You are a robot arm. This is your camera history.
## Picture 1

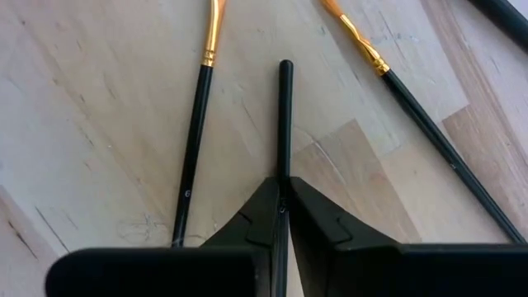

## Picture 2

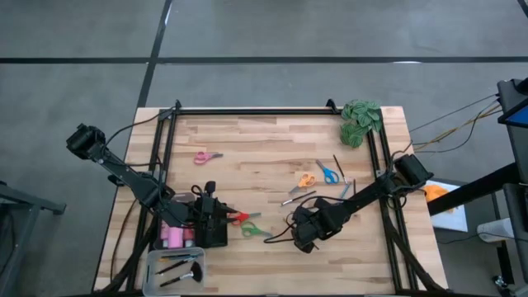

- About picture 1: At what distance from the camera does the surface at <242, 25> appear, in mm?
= 98
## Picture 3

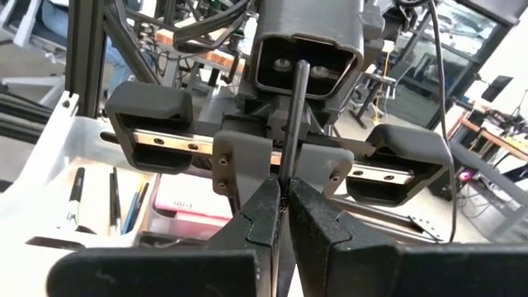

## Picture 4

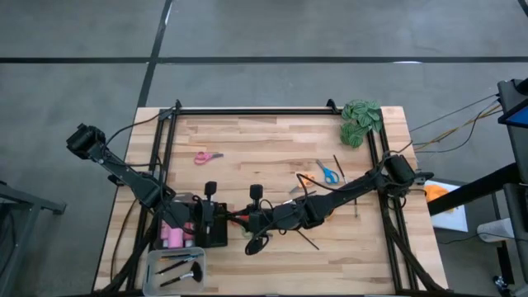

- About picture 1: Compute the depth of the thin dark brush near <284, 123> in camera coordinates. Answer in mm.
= 102
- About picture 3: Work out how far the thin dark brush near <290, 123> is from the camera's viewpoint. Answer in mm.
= 104
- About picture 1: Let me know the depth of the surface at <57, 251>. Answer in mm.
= 108
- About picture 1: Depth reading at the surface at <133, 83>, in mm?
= 99
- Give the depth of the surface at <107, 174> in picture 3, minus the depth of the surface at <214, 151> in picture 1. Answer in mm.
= 307
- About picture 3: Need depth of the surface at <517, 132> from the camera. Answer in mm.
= 2915
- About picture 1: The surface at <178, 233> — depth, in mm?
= 107
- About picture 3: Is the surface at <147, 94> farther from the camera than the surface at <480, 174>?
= No
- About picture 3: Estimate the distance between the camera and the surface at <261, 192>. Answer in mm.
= 88
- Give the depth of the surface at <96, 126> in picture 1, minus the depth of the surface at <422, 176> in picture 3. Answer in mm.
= -59
